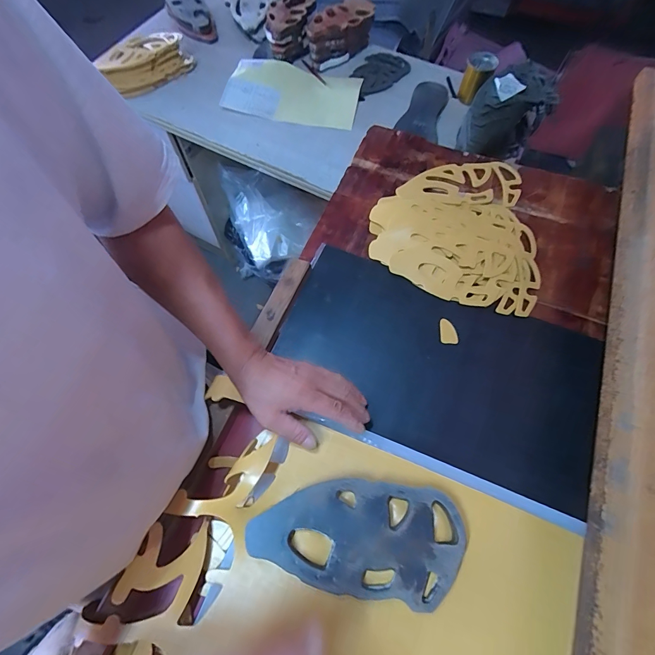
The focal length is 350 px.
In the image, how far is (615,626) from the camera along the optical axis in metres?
0.308

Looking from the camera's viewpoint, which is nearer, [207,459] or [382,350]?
[207,459]

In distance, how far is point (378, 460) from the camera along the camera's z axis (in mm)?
434

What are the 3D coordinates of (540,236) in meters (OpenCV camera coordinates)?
(0.365, -0.156, 0.606)

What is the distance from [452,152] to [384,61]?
22.10 inches

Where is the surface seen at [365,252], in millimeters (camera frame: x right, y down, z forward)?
(66, -128, 607)

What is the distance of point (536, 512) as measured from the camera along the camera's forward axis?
0.404 meters

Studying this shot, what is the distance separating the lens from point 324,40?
0.967 metres

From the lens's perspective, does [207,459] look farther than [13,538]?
Yes

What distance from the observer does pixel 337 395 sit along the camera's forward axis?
0.433 m

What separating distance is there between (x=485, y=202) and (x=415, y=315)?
0.849 feet

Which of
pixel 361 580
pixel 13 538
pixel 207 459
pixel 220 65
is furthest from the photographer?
pixel 220 65

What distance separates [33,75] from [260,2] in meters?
1.226

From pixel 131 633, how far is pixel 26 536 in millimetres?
231

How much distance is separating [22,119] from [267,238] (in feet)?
3.442

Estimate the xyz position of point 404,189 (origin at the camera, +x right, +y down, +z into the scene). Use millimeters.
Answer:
(141, -253, 649)

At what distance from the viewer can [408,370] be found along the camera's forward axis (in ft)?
1.699

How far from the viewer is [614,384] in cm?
40.4

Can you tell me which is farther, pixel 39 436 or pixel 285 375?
pixel 285 375

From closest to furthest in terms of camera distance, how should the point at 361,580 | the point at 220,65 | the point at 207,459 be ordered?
the point at 361,580
the point at 207,459
the point at 220,65

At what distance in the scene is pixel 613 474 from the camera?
36.3 cm

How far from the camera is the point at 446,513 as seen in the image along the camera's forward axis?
392 millimetres

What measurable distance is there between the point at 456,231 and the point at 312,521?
46.9cm
